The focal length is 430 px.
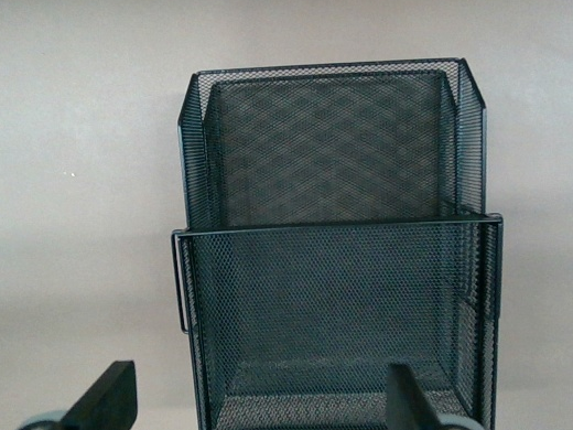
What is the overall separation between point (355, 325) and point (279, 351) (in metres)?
0.090

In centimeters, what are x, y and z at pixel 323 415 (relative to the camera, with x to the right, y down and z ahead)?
(3.8, 20.4, 43.0)

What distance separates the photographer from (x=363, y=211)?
0.470 metres

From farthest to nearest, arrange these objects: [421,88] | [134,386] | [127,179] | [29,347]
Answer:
1. [29,347]
2. [127,179]
3. [421,88]
4. [134,386]

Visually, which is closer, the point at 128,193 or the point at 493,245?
the point at 493,245

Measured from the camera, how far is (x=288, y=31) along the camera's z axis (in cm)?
44.9

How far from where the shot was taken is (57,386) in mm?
527

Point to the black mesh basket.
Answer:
[335,262]

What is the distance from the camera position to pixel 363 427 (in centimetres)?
41.8

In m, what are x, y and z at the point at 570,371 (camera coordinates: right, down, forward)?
(0.332, 0.183, 0.487)

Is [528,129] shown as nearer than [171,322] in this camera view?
Yes

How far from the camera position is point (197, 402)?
1.186 feet

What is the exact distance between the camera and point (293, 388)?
46.5 cm

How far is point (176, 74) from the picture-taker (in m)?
0.462

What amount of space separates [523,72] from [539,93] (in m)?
0.028

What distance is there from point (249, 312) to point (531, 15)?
1.419ft

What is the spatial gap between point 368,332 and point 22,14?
51.1 cm

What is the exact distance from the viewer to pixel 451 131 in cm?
42.3
